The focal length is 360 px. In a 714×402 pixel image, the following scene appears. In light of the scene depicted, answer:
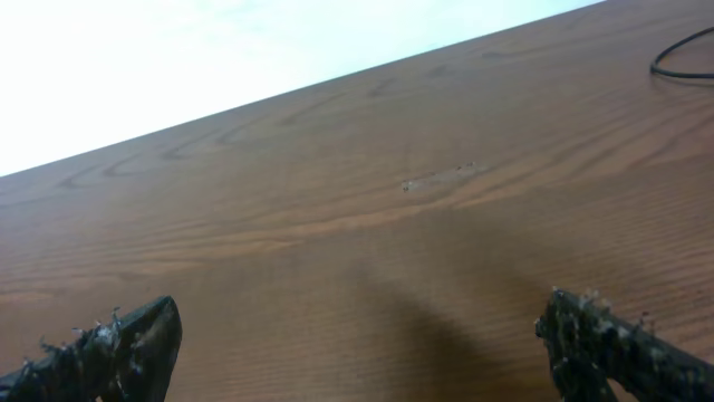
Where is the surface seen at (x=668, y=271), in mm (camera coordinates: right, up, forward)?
(201, -46, 228)

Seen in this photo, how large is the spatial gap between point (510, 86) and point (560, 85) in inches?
2.09

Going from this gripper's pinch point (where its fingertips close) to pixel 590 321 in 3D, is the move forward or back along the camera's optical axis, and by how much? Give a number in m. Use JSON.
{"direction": "back", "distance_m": 0.017}

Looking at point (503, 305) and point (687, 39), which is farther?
point (687, 39)

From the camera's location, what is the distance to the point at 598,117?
1.147ft

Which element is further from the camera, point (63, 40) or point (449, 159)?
point (63, 40)

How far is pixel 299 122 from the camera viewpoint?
20.15 inches

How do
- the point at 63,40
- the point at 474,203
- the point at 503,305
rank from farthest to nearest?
the point at 63,40 → the point at 474,203 → the point at 503,305

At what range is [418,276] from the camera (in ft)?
0.911

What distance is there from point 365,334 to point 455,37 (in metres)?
0.468

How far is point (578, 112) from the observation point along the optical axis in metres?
0.363

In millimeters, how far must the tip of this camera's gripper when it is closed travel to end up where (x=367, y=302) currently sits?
185

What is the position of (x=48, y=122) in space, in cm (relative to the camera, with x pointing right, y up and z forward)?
(-52.5, 13.3, 61.6)

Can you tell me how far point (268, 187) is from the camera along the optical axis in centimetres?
42.0

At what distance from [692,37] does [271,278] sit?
0.517m

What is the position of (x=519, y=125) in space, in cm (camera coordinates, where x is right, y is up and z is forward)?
(17.2, 7.7, 37.5)

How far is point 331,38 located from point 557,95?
32.0cm

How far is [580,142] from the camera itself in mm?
333

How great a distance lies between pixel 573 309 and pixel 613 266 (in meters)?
0.201

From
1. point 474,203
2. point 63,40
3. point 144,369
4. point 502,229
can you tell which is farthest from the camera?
point 63,40

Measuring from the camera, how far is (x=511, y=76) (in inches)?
17.56

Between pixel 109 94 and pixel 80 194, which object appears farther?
pixel 109 94

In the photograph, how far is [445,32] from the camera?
1.764 ft

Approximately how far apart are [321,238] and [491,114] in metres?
0.233

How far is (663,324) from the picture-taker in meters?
0.208

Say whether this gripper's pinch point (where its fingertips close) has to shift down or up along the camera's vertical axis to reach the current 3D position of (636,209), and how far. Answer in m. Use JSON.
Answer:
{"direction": "up", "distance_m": 0.027}

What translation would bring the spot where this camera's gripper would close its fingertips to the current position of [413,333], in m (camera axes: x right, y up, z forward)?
(0.041, -0.056, 0.152)
